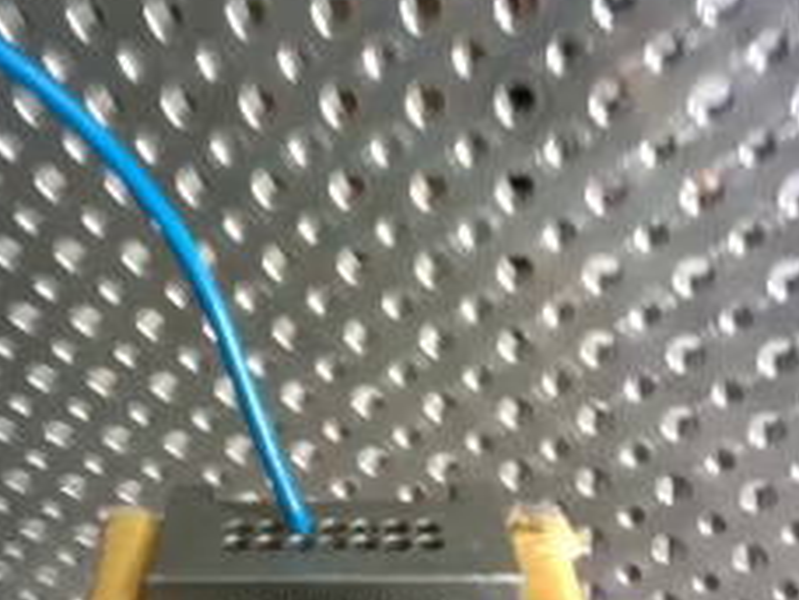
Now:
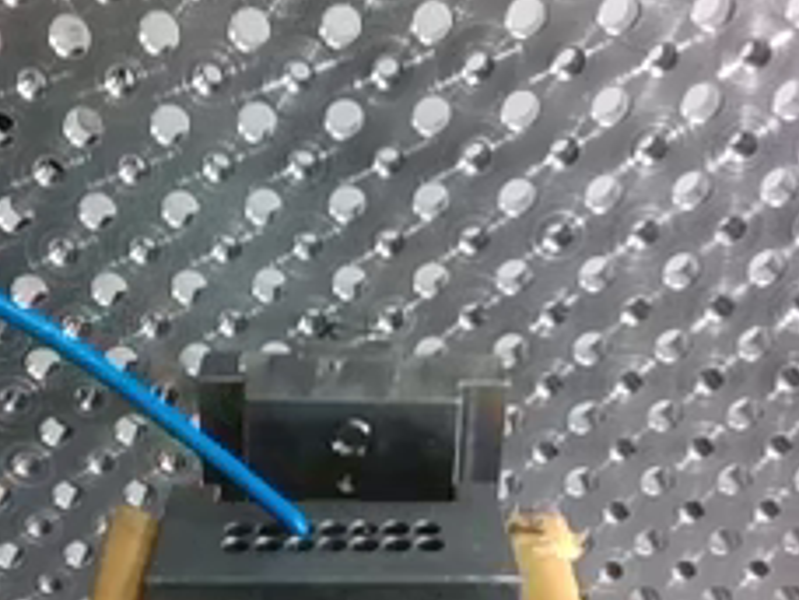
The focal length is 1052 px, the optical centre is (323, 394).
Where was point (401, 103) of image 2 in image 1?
out of view
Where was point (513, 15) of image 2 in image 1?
out of view
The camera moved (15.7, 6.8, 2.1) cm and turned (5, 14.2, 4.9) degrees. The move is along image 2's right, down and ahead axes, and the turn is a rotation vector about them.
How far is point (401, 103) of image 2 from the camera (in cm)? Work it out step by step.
Same point in image 1: out of view, so can't triangulate
Depth by eye ≈ 24.1 cm
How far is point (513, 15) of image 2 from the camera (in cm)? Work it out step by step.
Same point in image 1: out of view, so can't triangulate
Depth by eye ≈ 23.3 cm
